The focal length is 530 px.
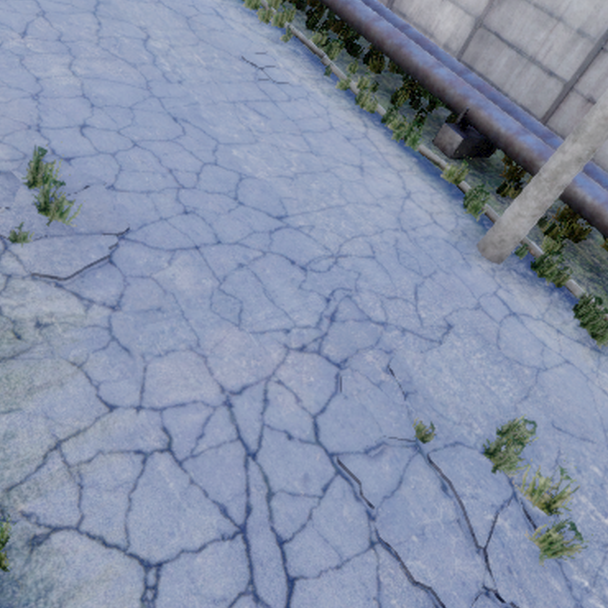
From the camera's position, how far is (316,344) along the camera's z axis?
5.68 m

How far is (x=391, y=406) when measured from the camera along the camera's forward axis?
5.47 meters

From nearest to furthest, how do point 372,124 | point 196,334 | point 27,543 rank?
1. point 27,543
2. point 196,334
3. point 372,124

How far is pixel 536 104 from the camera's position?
39.5 ft

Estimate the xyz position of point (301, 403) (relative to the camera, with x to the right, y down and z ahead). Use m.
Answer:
(-0.03, 0.92, 5.10)

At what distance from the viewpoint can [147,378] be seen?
15.1 feet

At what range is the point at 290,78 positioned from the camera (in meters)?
10.4

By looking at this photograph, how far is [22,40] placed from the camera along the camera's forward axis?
739 centimetres

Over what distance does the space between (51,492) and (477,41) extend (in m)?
13.4

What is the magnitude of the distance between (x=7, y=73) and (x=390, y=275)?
5.82 metres

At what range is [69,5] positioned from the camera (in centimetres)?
873

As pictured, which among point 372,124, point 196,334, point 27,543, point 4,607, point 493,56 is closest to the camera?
point 4,607

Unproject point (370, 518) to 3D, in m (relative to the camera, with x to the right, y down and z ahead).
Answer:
(0.55, 1.76, 4.60)

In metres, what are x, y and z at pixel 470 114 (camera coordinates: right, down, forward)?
(3.28, -3.78, 10.14)

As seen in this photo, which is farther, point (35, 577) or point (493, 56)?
point (493, 56)

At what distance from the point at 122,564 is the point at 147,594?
25 cm

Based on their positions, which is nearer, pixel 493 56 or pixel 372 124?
pixel 372 124

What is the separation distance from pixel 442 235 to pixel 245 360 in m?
4.57

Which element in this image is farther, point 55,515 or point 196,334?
point 196,334

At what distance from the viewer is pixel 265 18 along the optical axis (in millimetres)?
12030

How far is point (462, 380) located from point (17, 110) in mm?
6298

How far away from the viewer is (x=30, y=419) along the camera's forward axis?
13.1ft

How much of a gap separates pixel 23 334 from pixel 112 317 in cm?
75
